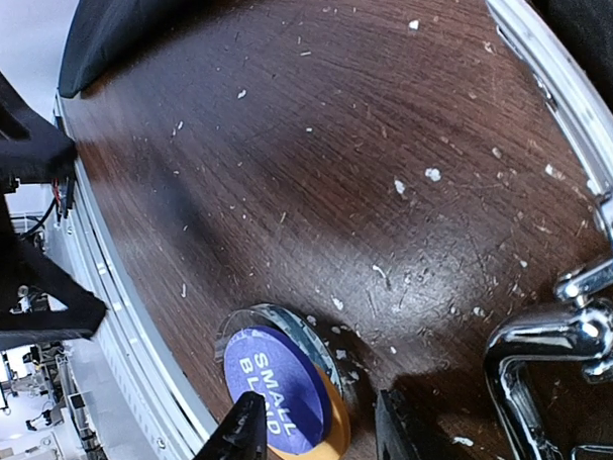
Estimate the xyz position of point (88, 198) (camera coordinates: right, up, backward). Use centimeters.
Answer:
(-22.4, 3.1, -30.2)

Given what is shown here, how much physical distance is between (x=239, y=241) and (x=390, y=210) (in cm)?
6.6

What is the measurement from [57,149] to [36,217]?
72.9 cm

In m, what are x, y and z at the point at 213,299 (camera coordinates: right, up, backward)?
(-0.042, -0.032, -0.150)

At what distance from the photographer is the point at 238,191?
0.430ft

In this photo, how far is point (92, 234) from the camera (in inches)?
11.73

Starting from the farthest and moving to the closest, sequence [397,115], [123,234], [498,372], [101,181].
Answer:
[101,181] > [123,234] > [397,115] > [498,372]

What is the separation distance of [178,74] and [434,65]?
0.137m

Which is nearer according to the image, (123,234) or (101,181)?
(123,234)

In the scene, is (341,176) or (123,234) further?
(123,234)

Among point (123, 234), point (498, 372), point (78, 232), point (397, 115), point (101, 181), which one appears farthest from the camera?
point (78, 232)

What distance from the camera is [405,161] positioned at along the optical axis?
0.085 metres

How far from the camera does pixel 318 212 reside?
0.347 ft

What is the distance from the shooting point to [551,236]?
0.205 feet

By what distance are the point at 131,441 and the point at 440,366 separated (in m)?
0.378

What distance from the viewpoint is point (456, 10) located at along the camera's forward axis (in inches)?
2.76

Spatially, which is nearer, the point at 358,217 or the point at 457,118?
the point at 457,118

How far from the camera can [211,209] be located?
5.69 inches

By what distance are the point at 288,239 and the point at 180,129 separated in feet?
0.296

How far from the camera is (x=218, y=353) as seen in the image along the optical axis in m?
0.150

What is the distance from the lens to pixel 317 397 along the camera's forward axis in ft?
0.292

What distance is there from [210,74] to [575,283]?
152 mm

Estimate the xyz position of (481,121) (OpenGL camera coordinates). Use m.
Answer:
(0.041, 0.026, -0.071)
